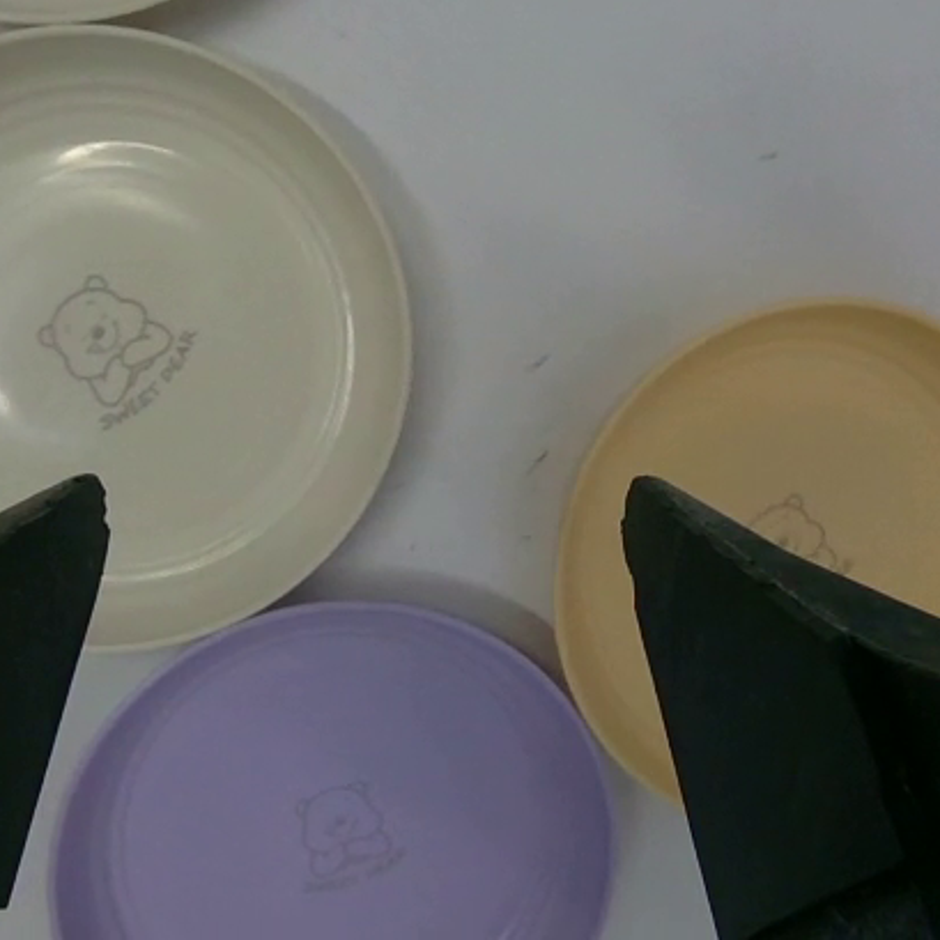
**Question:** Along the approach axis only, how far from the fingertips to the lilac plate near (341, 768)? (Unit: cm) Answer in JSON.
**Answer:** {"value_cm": 2.2}

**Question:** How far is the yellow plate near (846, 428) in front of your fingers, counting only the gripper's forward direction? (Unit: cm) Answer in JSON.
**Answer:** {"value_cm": 12.5}

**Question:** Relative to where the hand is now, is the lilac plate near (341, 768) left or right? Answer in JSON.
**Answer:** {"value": "left"}

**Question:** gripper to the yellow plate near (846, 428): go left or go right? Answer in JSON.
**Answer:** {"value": "right"}

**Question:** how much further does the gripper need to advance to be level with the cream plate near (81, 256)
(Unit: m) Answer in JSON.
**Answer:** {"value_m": 0.142}

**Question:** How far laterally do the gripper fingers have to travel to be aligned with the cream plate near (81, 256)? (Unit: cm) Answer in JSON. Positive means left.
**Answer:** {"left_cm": 9.9}

